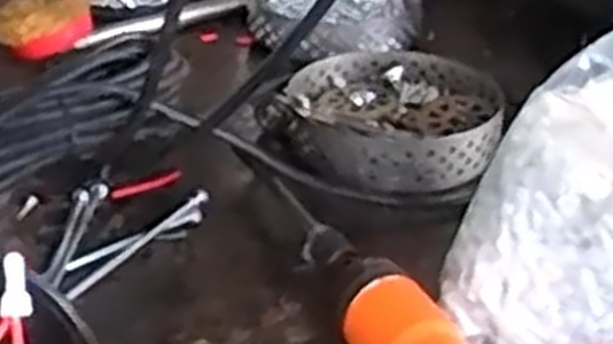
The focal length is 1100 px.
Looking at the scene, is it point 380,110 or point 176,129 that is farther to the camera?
point 380,110

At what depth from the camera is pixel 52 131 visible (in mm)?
580

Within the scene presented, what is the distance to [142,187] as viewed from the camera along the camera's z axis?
2.129ft

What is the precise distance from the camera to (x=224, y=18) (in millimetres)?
862

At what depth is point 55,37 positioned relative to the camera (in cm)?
78.7

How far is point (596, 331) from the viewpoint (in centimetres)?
46.9

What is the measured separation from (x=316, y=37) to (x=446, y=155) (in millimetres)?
202

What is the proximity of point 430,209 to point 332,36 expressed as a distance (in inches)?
8.08

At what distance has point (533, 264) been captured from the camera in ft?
1.537

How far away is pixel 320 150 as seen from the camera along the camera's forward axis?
64.9 cm

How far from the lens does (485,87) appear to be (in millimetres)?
709

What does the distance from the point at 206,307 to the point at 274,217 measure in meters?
0.100

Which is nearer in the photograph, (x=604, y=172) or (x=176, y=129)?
(x=604, y=172)

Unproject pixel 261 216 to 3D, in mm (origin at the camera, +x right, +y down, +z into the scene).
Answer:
(-25, 25, 631)

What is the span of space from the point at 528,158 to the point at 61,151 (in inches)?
9.76

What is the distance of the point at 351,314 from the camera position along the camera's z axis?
0.492 meters

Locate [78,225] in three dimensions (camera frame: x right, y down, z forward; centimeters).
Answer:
(-12.0, 2.8, 59.0)

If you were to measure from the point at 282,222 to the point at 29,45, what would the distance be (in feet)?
0.864

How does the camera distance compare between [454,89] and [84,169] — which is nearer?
[84,169]

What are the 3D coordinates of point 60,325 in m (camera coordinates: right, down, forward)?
(-0.091, 0.057, 0.416)

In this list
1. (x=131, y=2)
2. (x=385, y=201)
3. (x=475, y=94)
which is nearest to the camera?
(x=385, y=201)

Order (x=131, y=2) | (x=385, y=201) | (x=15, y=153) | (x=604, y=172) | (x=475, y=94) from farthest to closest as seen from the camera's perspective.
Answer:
(x=131, y=2) → (x=475, y=94) → (x=385, y=201) → (x=15, y=153) → (x=604, y=172)

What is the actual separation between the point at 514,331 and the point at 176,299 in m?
0.172
